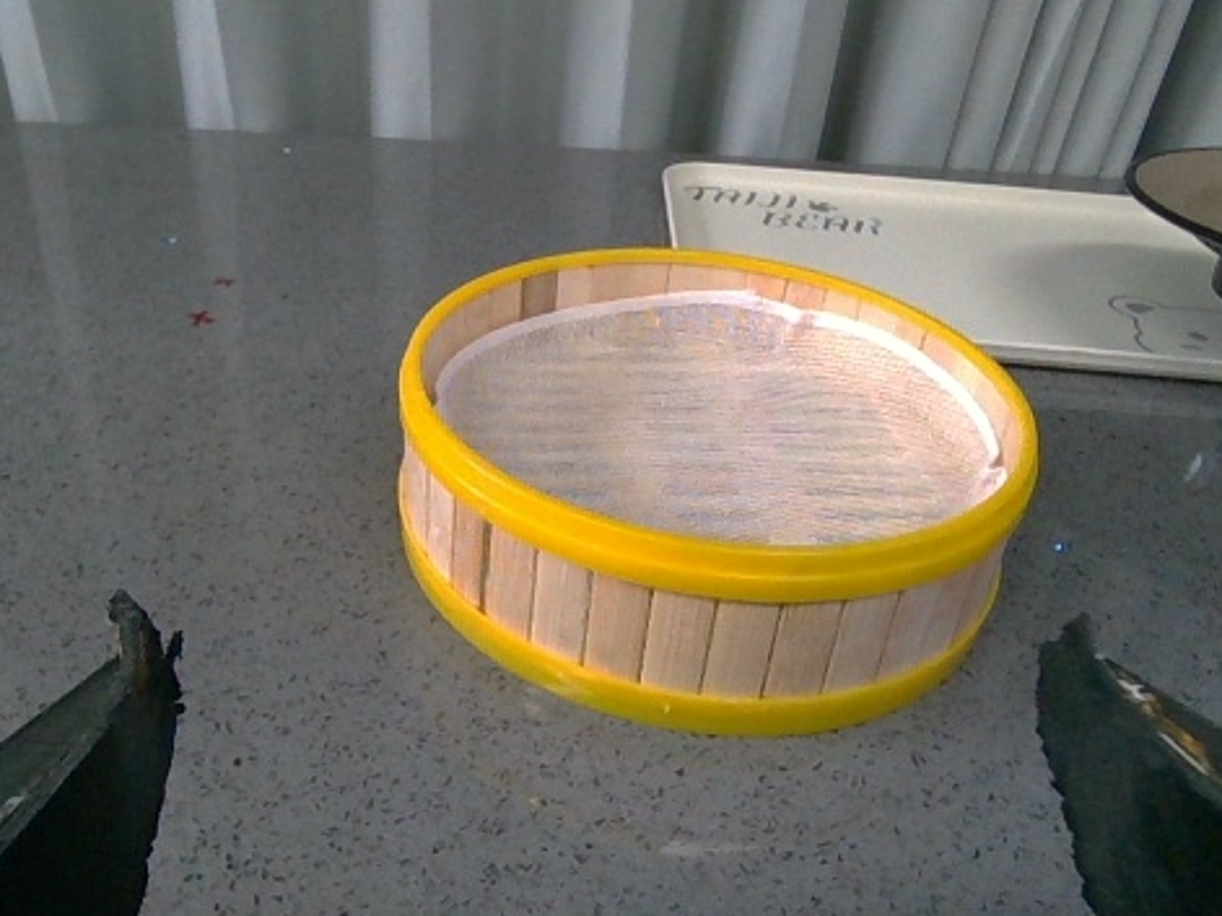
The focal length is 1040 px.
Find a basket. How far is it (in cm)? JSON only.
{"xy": [709, 626], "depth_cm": 28.4}
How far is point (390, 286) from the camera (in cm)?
56.5
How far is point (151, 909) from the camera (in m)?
0.250
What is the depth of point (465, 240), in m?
0.635
